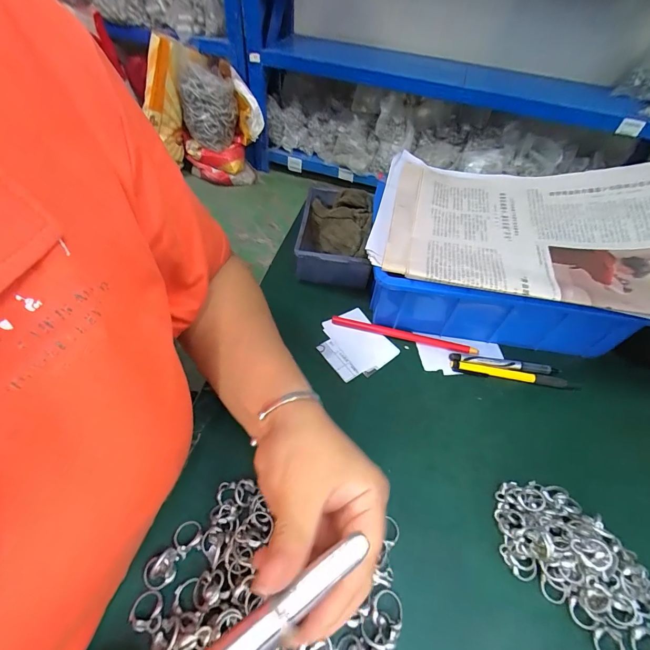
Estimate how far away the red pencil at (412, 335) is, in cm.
40.1
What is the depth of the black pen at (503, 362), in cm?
38.4
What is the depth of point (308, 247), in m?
0.434
